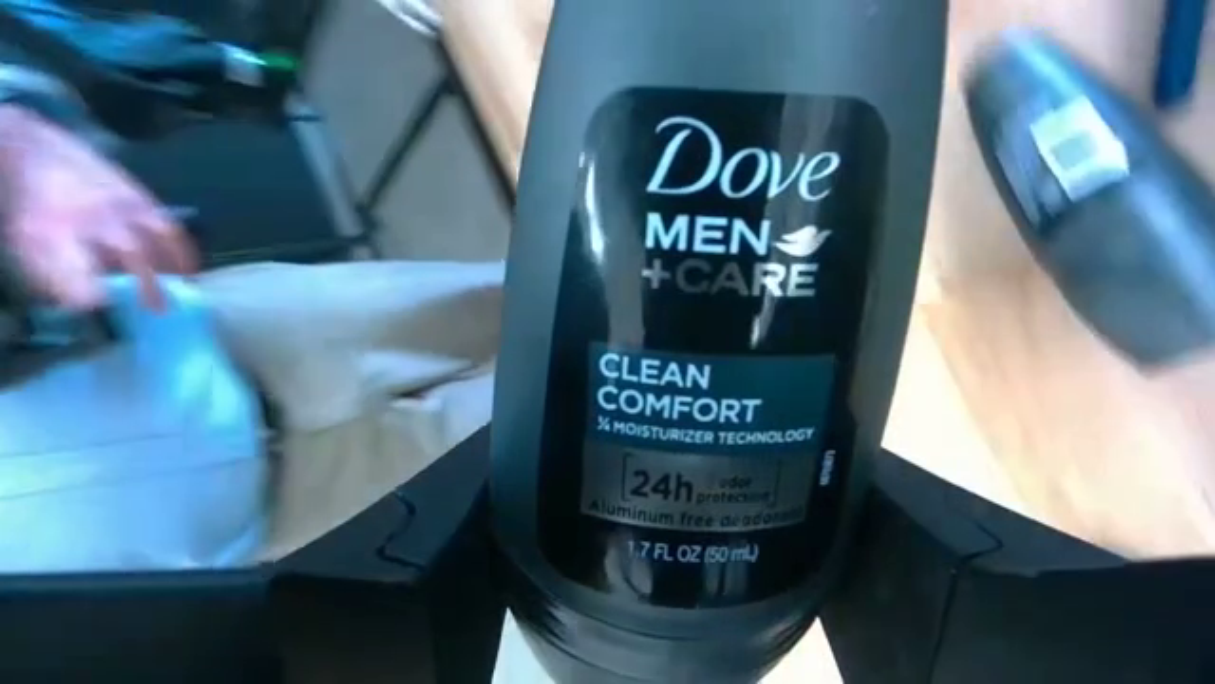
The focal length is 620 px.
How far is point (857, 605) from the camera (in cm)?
8.5
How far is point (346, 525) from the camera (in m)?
0.067
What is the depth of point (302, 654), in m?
0.038
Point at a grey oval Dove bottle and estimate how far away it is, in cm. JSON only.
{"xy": [728, 171], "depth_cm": 5.8}
